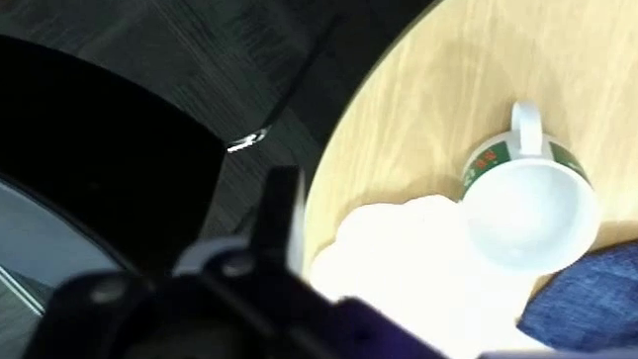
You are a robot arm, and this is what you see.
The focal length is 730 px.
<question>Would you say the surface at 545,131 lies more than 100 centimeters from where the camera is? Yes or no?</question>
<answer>no</answer>
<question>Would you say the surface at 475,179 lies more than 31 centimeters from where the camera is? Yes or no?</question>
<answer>yes</answer>
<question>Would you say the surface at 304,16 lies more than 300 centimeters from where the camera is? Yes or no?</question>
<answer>no</answer>
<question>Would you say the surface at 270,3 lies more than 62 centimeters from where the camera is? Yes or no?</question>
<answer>yes</answer>
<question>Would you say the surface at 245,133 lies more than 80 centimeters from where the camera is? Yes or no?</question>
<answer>yes</answer>
